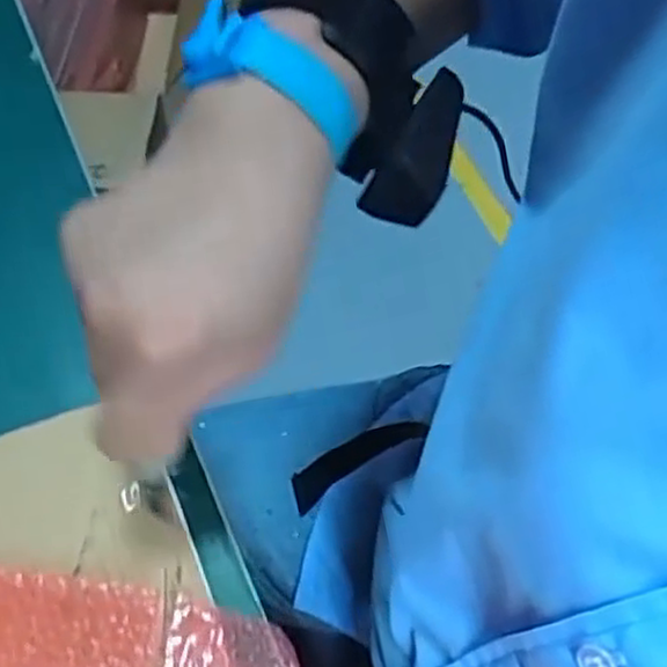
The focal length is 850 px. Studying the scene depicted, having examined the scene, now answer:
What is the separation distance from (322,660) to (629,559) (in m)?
0.619

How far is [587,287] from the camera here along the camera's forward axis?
248 millimetres

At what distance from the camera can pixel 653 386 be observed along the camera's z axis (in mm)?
229

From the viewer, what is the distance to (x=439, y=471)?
325 millimetres

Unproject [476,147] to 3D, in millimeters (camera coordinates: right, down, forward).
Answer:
(76, -100, 481)

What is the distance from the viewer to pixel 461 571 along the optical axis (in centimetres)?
30.3

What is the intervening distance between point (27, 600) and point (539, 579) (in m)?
0.195

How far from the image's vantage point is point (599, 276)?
0.245 meters

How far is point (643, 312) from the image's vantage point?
0.768 ft

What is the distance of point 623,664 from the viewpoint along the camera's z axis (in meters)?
0.230

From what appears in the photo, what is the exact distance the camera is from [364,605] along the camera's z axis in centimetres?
56.8

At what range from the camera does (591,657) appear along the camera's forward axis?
0.239 m

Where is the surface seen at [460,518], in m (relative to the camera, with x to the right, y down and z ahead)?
(0.044, 0.065, 0.298)

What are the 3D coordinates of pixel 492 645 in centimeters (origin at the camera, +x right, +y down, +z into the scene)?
(5.6, 11.1, 30.0)

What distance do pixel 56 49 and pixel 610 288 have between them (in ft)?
4.500
